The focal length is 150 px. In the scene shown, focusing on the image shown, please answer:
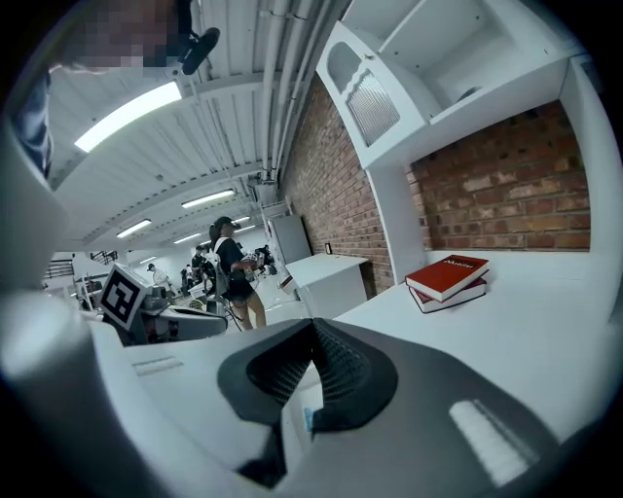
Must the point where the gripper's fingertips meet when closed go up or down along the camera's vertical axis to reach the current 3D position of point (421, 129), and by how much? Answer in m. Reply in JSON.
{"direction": "up", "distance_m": 0.363}

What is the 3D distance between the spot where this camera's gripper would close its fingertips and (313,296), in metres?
0.995

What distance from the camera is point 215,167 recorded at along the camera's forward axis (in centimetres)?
236.4

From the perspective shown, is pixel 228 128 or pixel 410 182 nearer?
pixel 410 182

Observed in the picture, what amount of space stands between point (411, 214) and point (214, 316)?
768 mm

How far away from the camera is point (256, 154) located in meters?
2.484

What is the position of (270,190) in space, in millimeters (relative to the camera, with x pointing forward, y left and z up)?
(3658, 1156, 1470)

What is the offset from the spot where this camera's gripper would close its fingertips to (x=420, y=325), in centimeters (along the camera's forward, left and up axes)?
(21.6, -29.7, -16.5)

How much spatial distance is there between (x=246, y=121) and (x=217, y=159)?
3.184 feet

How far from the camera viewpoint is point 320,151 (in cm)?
135.3

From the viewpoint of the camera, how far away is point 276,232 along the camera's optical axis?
244.9 cm

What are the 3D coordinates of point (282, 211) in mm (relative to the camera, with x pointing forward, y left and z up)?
(3299, 719, 791)

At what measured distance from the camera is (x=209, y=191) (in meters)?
3.018

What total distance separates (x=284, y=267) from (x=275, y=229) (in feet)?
2.239

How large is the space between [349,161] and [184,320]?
1241 mm

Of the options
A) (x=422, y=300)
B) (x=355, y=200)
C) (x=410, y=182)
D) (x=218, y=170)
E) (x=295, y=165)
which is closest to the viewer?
(x=422, y=300)

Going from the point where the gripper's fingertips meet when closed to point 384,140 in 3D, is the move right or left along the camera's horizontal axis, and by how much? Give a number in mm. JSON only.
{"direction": "right", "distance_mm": 237}

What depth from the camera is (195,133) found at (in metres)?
1.387

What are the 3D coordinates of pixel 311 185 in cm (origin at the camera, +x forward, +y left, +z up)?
(182.3, 2.6, 78.4)

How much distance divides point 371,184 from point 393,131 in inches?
8.67

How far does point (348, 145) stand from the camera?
96.7cm

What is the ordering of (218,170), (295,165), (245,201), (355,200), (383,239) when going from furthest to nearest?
(245,201)
(218,170)
(295,165)
(355,200)
(383,239)

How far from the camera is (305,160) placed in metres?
1.762

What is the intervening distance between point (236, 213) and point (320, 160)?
11.348 feet

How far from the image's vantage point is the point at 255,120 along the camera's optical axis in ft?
5.390

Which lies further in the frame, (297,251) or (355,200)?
(297,251)

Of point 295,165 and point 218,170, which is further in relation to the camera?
point 218,170
